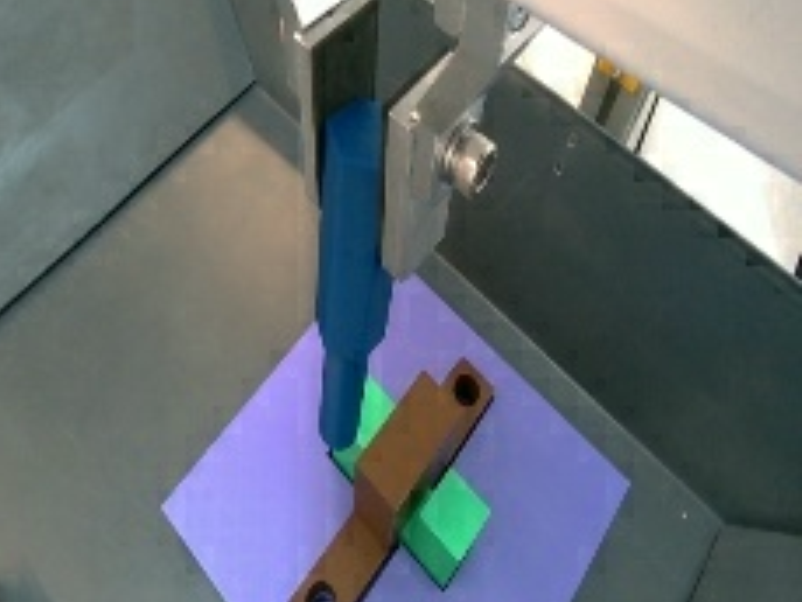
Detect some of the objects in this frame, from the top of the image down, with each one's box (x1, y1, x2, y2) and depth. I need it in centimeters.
green block: [333, 378, 396, 483], 34.0 cm
green block: [403, 469, 490, 588], 31.3 cm

